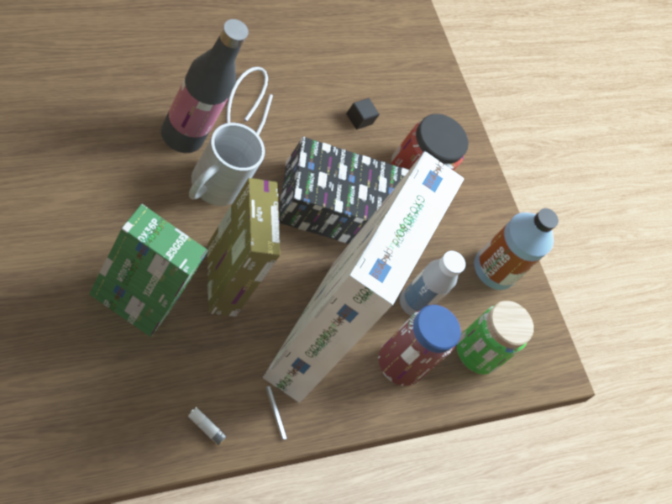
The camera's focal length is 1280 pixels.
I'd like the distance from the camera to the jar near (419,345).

1.6m.

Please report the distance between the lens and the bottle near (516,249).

1.7m.

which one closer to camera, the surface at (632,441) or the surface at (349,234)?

The surface at (349,234).

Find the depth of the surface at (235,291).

1.5m.

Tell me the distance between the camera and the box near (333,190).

1.7m.

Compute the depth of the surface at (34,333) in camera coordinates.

1.5m.

